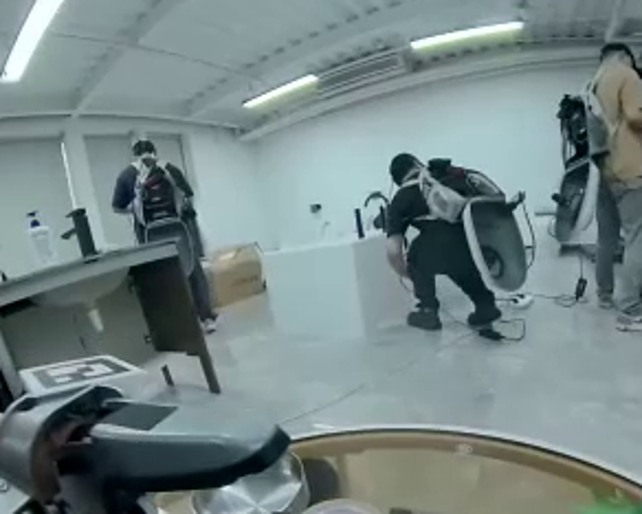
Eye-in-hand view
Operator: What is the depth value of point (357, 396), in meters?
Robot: 1.330 m
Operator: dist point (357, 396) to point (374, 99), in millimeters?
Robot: 4777 mm
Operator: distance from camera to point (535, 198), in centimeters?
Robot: 426.5 cm
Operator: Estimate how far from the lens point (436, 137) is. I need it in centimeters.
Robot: 473.3 cm
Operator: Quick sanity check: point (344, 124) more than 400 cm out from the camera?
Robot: Yes
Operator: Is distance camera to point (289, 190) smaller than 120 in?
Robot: No
